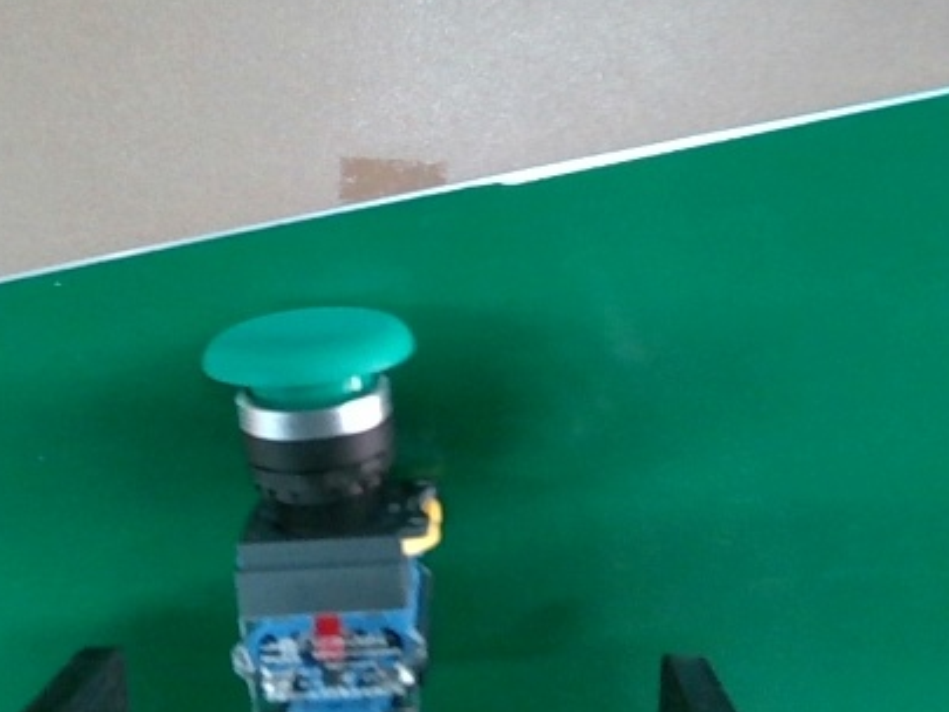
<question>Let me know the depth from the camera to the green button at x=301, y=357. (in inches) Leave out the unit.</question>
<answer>6.8</answer>
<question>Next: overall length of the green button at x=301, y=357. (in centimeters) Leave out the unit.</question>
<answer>4.0</answer>
